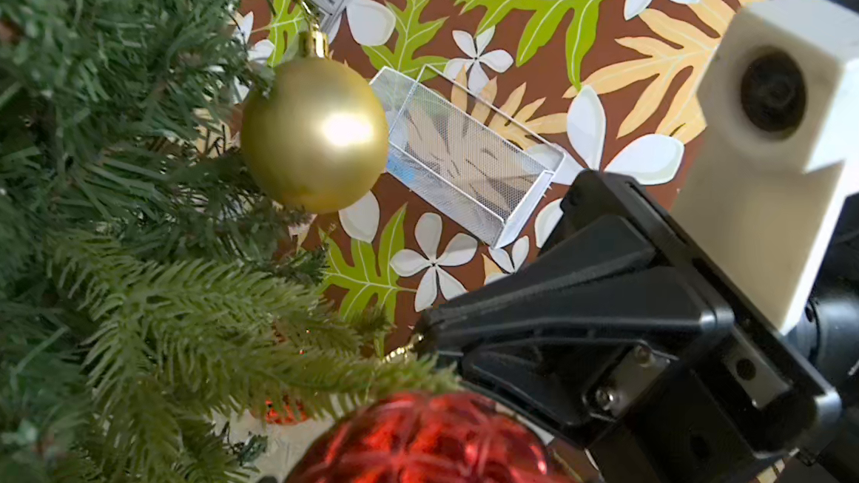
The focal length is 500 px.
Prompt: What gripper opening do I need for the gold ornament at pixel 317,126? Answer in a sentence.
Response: A gripper closing on the gold ornament at pixel 317,126 needs an opening of about 5.3 centimetres.

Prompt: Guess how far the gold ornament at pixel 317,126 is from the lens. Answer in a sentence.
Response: By my estimate, the gold ornament at pixel 317,126 is 17.7 centimetres from the camera.

